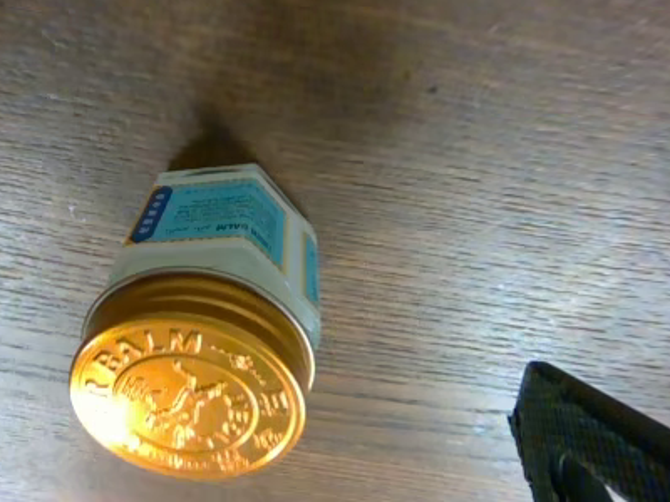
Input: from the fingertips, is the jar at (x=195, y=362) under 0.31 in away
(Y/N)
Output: N
